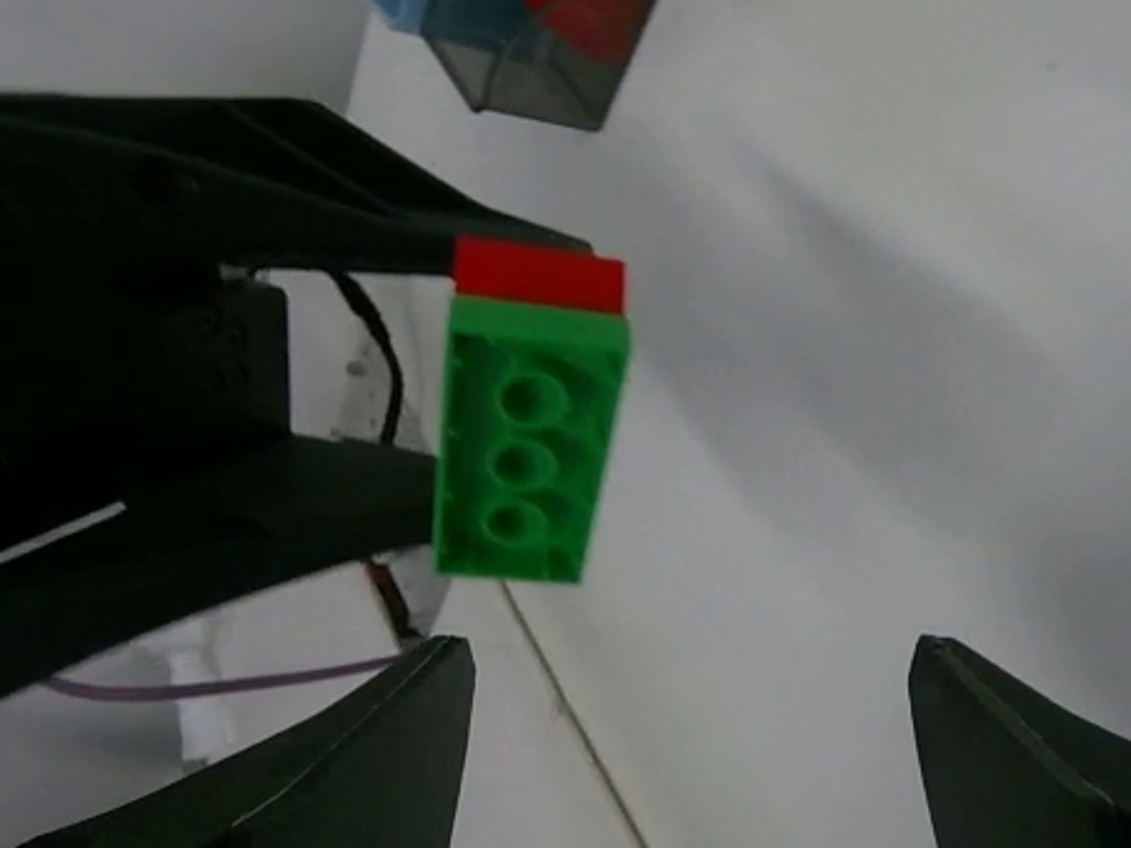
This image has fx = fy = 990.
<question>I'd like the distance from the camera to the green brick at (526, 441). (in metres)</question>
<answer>0.187 metres</answer>
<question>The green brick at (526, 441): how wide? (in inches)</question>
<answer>1.3 inches</answer>
